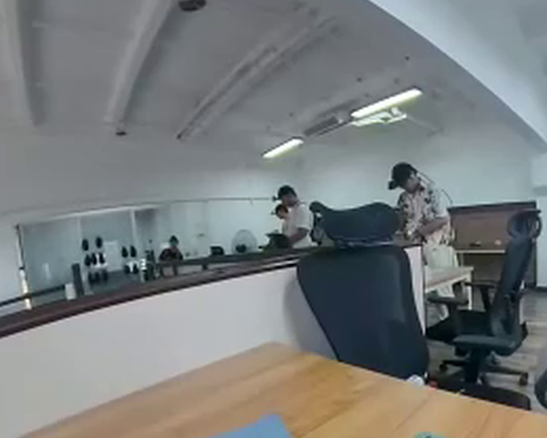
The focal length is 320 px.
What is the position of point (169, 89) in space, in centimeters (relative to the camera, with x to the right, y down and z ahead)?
(-155.3, -184.5, 498.0)

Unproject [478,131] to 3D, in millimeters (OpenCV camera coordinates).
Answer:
(2736, -1426, 3994)

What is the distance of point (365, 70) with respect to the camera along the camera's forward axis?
13.884 ft

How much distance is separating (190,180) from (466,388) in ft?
19.39

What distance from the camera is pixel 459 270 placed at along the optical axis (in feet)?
6.71

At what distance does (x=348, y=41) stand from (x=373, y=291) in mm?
3436

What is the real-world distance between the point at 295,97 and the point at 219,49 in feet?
5.08

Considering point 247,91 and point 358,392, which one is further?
point 247,91

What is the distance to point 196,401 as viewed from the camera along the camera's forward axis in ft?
2.05

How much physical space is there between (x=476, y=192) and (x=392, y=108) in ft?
5.58

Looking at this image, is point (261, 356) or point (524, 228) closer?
point (261, 356)

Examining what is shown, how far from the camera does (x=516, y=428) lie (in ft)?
0.93

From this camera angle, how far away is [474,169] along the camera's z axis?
159.05 inches

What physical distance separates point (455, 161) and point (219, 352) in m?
4.58

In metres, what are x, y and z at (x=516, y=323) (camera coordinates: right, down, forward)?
(1.156, 0.475, 1.182)

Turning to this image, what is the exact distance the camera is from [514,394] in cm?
70.5

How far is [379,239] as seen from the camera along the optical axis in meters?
1.11

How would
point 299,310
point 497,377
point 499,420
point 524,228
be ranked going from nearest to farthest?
point 499,420, point 299,310, point 524,228, point 497,377

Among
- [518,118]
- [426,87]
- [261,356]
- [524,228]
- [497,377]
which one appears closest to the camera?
[261,356]

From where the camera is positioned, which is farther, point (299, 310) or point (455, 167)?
point (455, 167)

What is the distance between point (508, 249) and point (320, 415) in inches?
52.93

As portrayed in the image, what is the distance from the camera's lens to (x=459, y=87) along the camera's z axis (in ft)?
7.05

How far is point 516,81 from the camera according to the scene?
245.2 centimetres
